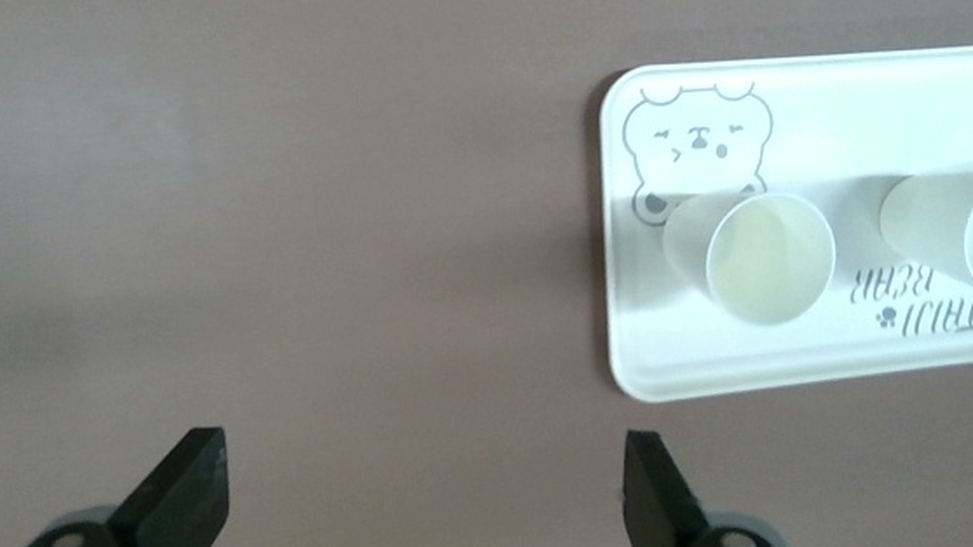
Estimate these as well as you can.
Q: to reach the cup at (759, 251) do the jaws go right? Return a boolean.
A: true
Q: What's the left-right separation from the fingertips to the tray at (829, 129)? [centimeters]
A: 25.3cm to the right
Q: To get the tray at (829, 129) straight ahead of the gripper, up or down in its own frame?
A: up
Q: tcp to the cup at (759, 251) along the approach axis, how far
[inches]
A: roughly 10.0in
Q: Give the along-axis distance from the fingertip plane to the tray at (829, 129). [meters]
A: roughly 0.298m
